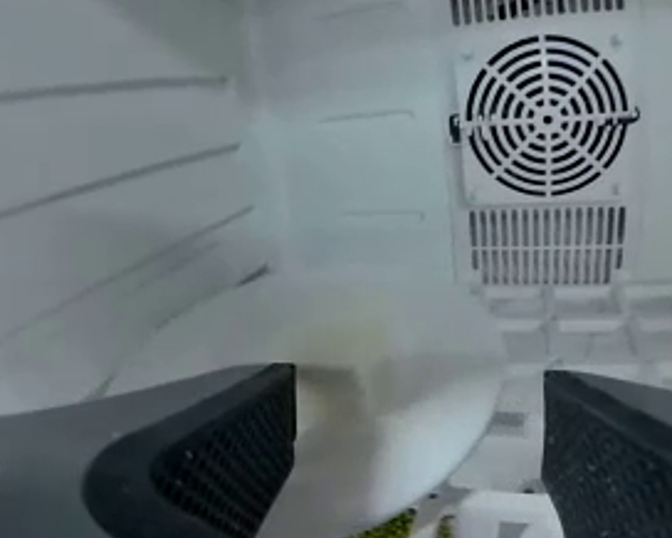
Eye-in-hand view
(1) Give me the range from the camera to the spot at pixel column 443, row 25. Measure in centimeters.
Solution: 15.2 centimeters or so.
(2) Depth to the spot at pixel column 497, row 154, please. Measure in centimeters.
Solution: Maybe 16.4 centimeters.
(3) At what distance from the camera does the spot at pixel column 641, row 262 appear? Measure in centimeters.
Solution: It's about 15.9 centimeters away.
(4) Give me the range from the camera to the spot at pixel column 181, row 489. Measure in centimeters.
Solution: That's 6.1 centimeters.
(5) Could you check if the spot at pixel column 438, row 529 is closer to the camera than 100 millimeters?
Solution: no
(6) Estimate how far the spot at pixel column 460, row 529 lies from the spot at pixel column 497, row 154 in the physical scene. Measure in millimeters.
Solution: They're about 229 millimeters apart.
